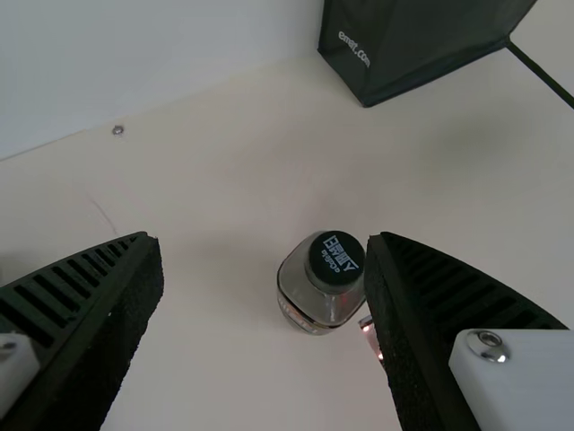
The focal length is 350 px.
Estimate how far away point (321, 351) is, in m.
0.355
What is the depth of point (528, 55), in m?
0.548
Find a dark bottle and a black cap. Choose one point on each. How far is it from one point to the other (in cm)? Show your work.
Dark bottle: pixel (319, 277), depth ≈ 22.0 cm
Black cap: pixel (335, 253), depth ≈ 22.6 cm
Offset in the image plane ≈ 1.8 cm
Depth offset = 22.6 − 22.0 = 0.6 cm
Straight-line distance = √(offset in the image plane² + depth offset²) = √(1.8² + 0.6²) = 1.9 cm
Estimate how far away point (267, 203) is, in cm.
42.1
